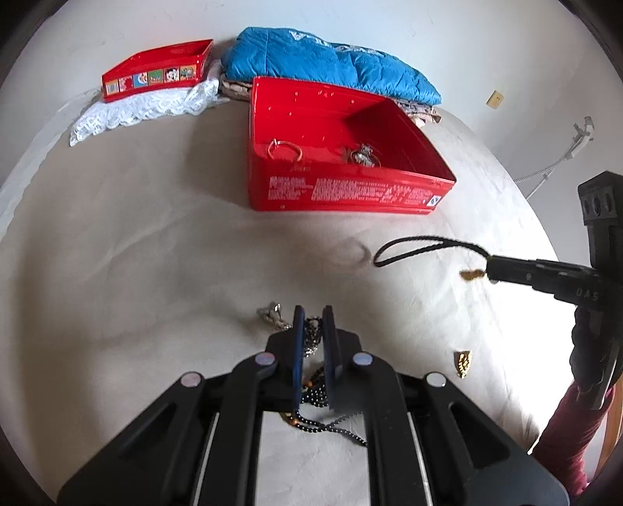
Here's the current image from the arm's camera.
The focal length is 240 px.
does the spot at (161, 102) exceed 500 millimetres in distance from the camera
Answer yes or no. No.
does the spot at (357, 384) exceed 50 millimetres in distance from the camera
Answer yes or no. Yes.
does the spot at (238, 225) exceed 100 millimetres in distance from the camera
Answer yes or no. Yes.
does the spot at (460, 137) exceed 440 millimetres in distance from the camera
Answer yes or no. Yes.
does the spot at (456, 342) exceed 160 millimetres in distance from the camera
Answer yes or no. Yes.
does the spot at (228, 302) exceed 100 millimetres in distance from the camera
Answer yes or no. Yes.
